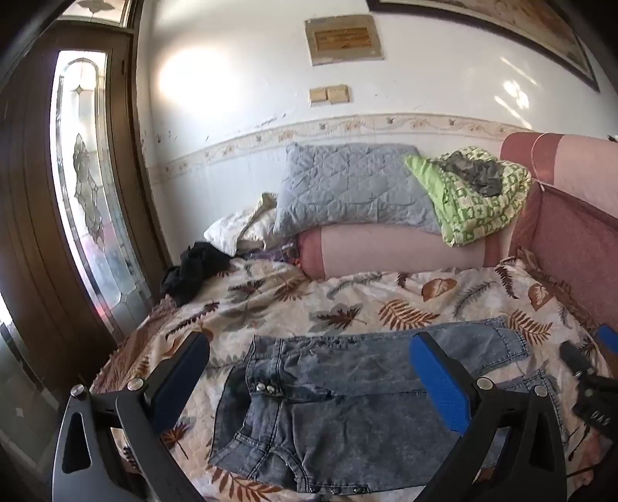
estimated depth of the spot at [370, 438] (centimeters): 29.9
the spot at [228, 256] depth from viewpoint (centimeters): 93.3
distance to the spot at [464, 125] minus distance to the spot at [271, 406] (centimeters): 41.1
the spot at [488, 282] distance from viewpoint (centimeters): 61.9
